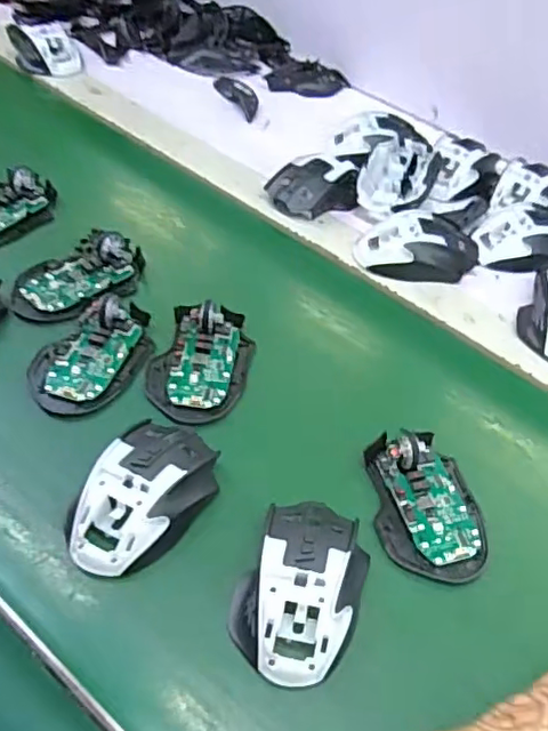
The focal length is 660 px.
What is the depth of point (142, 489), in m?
0.413
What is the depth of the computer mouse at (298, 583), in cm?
40.3
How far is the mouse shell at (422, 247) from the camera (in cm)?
62.2
